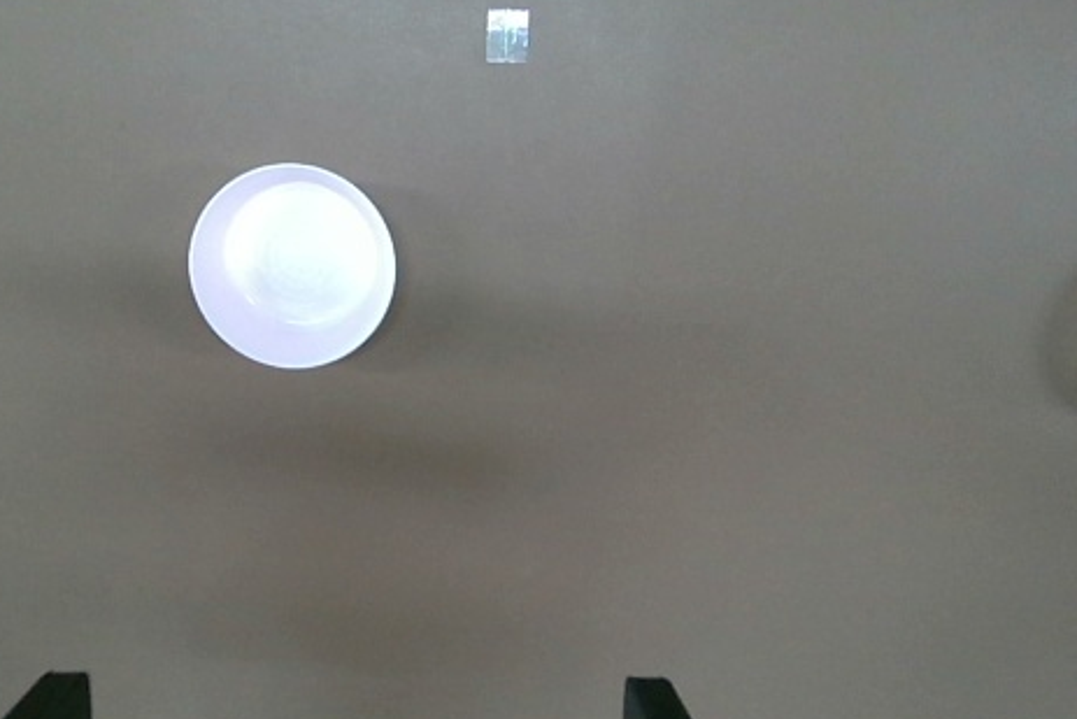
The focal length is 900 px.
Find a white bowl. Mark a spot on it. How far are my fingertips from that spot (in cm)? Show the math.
Where the fingertips would meet: pixel (362, 693), depth ≈ 16.4 cm
White bowl: pixel (289, 247), depth ≈ 56.6 cm
Ahead = object depth - fingertip depth = 56.6 - 16.4 = 40.2 cm
Right of the fingertips ≈ -7.1 cm
Down from the fingertips ≈ -12.8 cm
Total distance = √(ahead² + right² + down²) = √(40.2² + (-7.1)² + (-12.8)²) = 42.8 cm
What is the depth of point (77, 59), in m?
0.535
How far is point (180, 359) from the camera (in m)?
0.583
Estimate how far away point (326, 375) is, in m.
0.588
